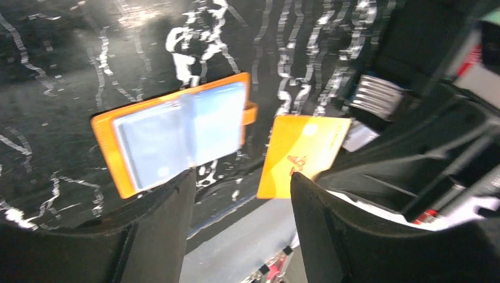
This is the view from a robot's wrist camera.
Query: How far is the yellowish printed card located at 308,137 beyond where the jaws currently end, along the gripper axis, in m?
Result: Something like 0.039 metres.
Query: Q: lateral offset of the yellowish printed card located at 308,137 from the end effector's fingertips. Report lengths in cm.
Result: About 4.7 centimetres right, I think.
